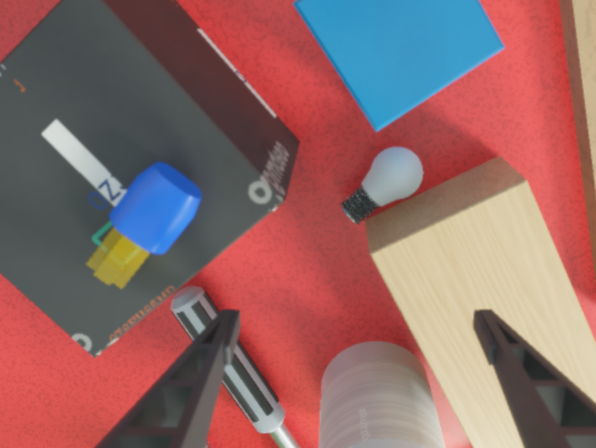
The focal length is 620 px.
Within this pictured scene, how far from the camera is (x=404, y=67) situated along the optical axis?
0.618 feet

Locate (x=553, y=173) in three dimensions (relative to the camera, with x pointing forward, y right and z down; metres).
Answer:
(0.244, 0.103, -0.021)

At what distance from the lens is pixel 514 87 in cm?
23.4

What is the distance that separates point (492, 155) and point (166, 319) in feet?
0.513

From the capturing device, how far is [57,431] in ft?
0.985

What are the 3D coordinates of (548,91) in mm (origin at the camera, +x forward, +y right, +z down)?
(234, 97, -51)

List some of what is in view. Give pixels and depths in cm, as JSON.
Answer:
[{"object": "screwdriver", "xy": [245, 382], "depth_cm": 26.7}, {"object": "block", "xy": [503, 271], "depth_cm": 22.0}, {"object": "bulb", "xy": [384, 183], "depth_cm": 23.1}, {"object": "box", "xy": [91, 140], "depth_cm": 16.9}, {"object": "plug", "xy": [145, 222], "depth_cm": 16.3}, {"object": "bottle", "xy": [381, 438], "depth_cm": 21.3}]

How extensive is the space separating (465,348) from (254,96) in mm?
124

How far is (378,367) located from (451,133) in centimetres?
10.0

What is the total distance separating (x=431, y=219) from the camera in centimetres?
22.0

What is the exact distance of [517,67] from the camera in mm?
231

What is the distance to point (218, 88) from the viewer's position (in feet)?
0.637

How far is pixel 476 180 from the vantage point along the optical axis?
0.231 meters

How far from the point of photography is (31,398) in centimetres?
29.5
